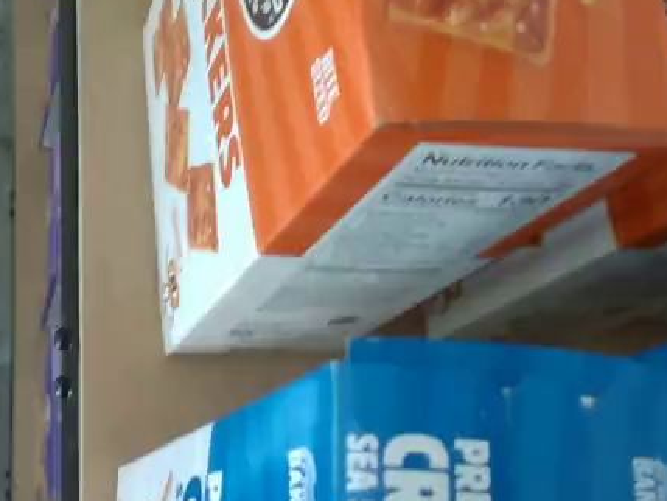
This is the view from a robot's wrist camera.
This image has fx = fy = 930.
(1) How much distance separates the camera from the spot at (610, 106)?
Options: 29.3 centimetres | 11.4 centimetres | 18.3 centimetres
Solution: 18.3 centimetres
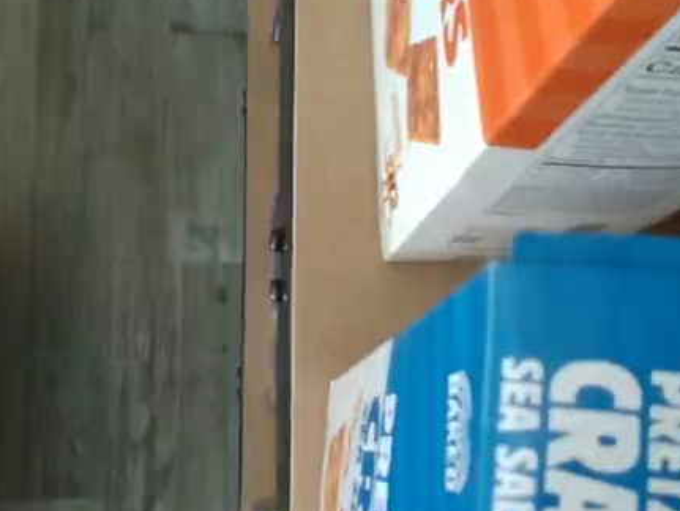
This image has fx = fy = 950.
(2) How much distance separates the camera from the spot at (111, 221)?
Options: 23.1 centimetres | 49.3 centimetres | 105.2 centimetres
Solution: 105.2 centimetres
